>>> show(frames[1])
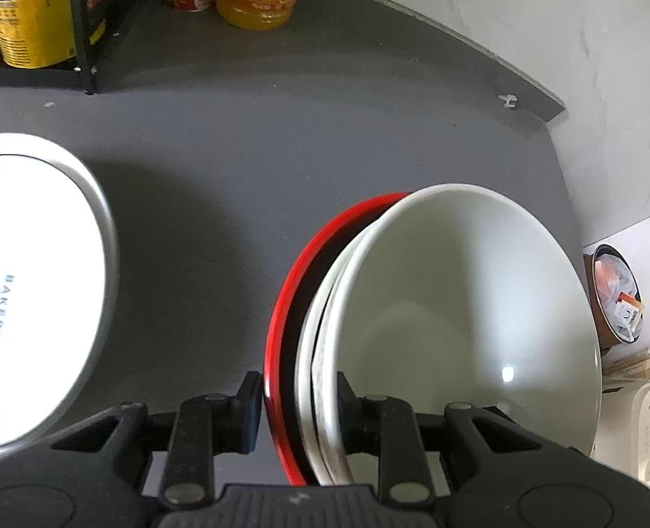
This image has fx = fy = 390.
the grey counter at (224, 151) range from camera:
0.274 m
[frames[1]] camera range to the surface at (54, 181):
0.190 m
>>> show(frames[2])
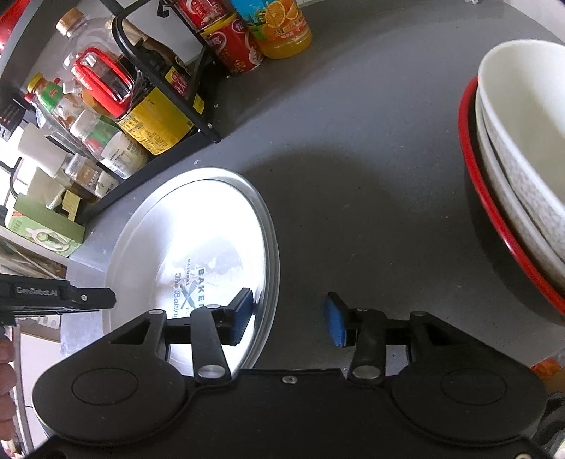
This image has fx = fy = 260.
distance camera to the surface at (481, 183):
0.080 m
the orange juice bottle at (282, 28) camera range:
0.264 m
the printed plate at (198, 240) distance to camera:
0.197 m
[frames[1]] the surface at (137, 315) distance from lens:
0.213 m
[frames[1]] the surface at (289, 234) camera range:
0.270 m
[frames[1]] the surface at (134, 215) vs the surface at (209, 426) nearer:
The surface at (209, 426)
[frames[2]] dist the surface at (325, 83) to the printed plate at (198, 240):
0.214 m
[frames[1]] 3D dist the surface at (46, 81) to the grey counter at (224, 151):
0.170 m
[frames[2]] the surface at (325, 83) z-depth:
0.258 m
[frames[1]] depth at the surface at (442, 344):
0.187 m
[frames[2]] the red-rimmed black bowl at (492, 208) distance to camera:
0.075 m
